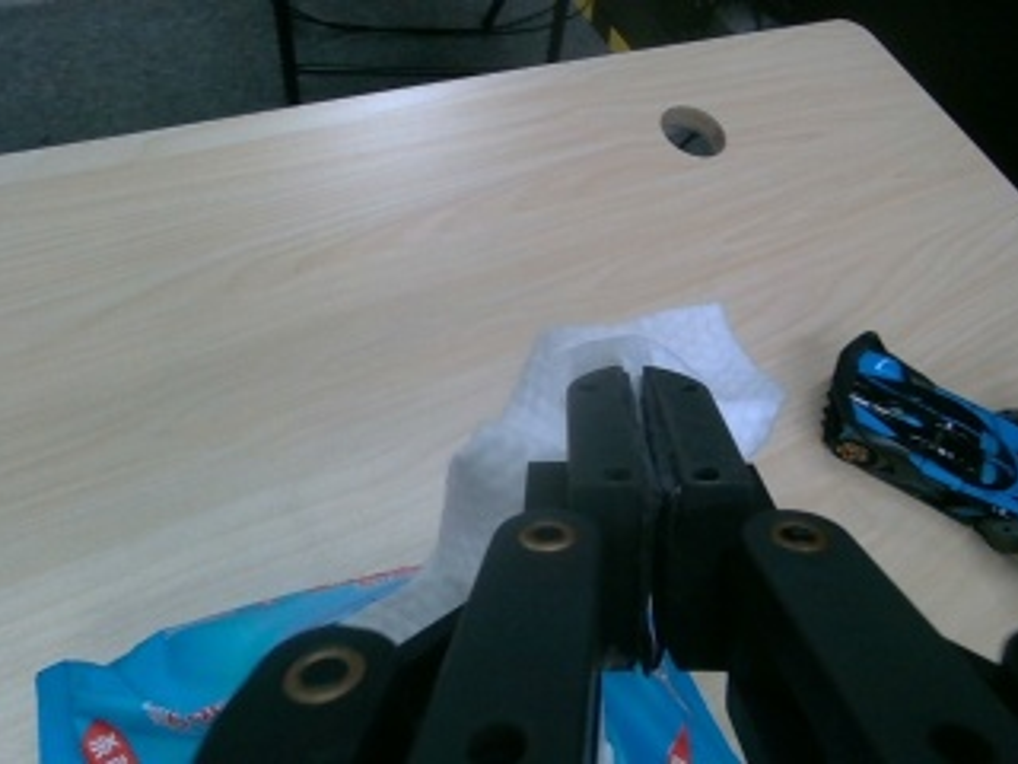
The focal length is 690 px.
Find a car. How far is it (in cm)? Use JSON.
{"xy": [920, 437], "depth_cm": 37.1}
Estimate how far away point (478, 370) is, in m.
0.356
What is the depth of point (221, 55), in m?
1.310
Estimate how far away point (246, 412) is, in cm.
31.7
